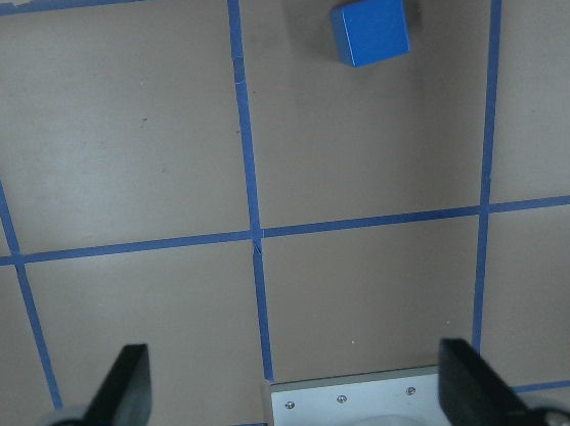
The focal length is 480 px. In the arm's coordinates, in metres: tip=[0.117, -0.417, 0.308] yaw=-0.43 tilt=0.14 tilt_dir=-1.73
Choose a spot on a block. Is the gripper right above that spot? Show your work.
Block: pixel (370, 30)
Going straight down, the gripper lands at: (256, 161)
Error right in the picture ≈ 0.094 m
Error up in the picture ≈ 0.118 m
Picture right, in the arm's axes = (cos(yaw), sin(yaw)) = (cos(-0.43), sin(-0.43)) = (0.909, -0.417)
Picture up, in the arm's axes = (-sin(yaw), cos(yaw)) = (0.417, 0.909)
Move = error right · picture right + error up · picture up = 0.094 · (0.909, -0.417) + 0.118 · (0.417, 0.909) = (0.135, 0.068) m
Target = tip + move = (0.117, -0.417) + (0.135, 0.068) = (0.252, -0.349) m
Distance to move = √(0.135² + 0.068²) = 0.151 m
Lined up (within 0.02 m)? 0.151 ≥ 0.02, so no
